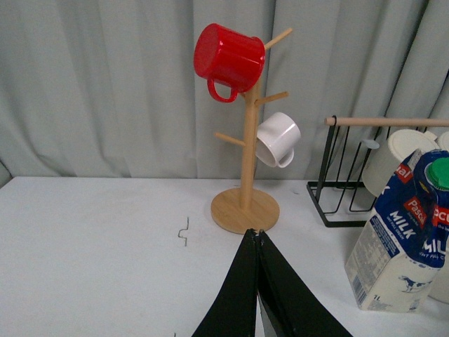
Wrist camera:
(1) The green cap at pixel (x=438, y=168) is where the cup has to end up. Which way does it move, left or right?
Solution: right
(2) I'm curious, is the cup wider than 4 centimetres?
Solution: yes
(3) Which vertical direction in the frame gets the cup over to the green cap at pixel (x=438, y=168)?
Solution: down
